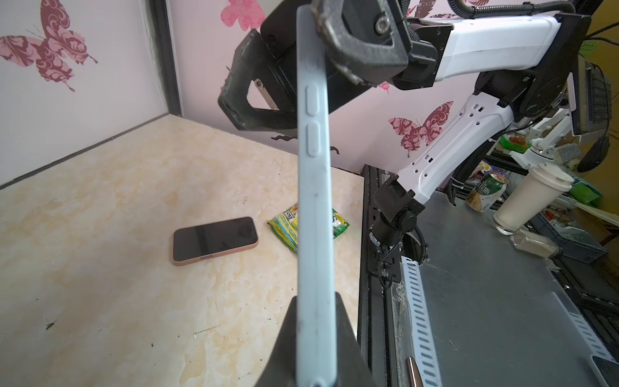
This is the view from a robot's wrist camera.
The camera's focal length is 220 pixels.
Pixel (357, 259) sits 18.2 inches from the camera.
Measured in 3D, the distance from pixel (357, 259) to pixel (177, 215) is 15.3 inches.
The distance separating pixel (64, 266) and pixel (127, 202) is roughly 5.6 inches.
Ranking pixel (177, 215) and pixel (367, 342) by depth, the farther comes out as pixel (177, 215).
The distance from the camera to pixel (172, 354) is 11.3 inches.
The range from the camera to pixel (338, 352) is 2.5 inches.
The estimated distance from pixel (338, 352) to pixel (172, 354) is 13.3 inches.
The estimated depth of pixel (64, 266) from the camera is 13.2 inches.
